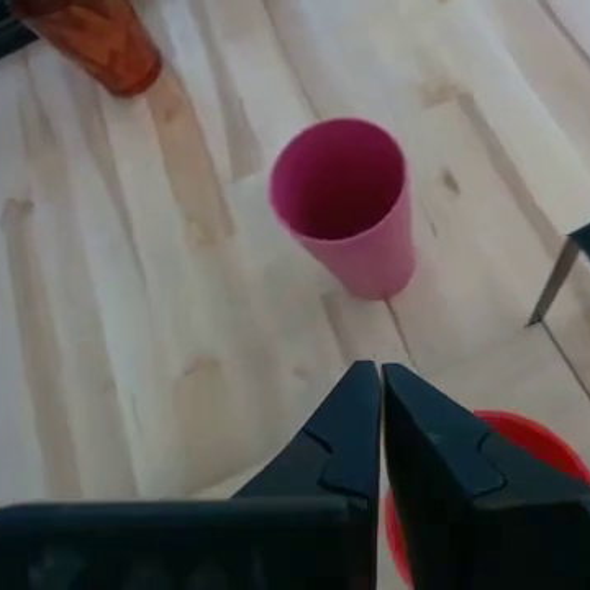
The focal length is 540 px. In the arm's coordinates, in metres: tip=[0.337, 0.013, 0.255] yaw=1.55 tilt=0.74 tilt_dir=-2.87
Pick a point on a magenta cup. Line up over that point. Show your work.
Magenta cup: at (340, 202)
Where the gripper would land: (458, 454)
Error right in the picture ≈ -0.062 m
Error up in the picture ≈ 0.156 m
Picture right, in the arm's axes = (cos(yaw), sin(yaw)) = (cos(1.55), sin(1.55)) = (0.021, 1.000)
Picture up, in the arm's axes = (-sin(yaw), cos(yaw)) = (-1.000, 0.021)
Move = error right * picture right + error up * picture up = -0.062 * (0.021, 1.000) + 0.156 * (-1.000, 0.021) = (-0.157, -0.059) m
New position = tip + move = (0.337, 0.013) + (-0.157, -0.059) = (0.180, -0.046) m
Distance to move = sqrt((-0.157)^2 + (-0.059)^2) = 0.168 m
Lined up already (within 0.02 m)? 0.168 >= 0.02, so no
